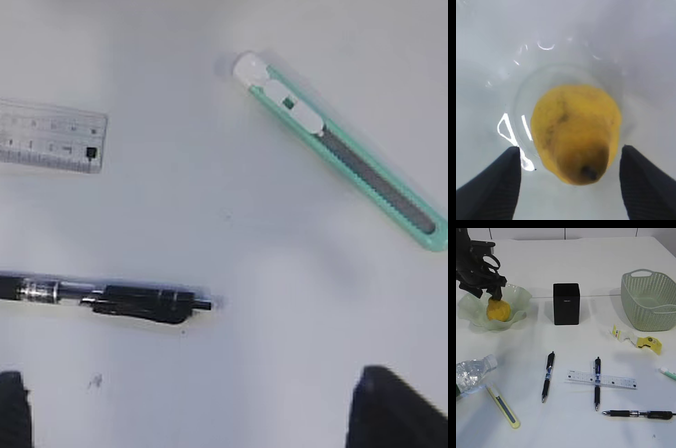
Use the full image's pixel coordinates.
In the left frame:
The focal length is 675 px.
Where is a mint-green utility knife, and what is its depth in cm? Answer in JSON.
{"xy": [343, 149], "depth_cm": 31.2}
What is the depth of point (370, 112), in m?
0.319
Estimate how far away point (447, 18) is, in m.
0.317
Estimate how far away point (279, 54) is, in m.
0.326
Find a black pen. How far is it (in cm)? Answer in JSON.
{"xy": [63, 295], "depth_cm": 32.6}
